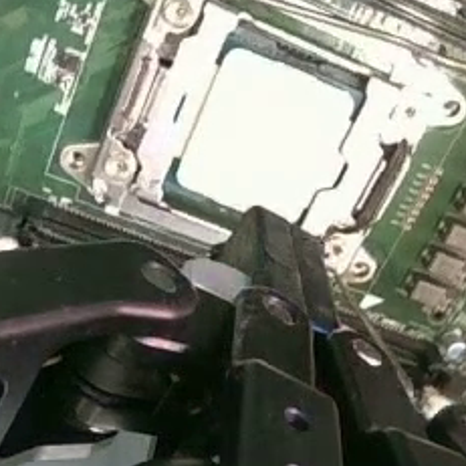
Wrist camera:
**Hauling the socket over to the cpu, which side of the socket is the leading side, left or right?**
right

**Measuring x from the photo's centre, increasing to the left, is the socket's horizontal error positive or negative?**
positive

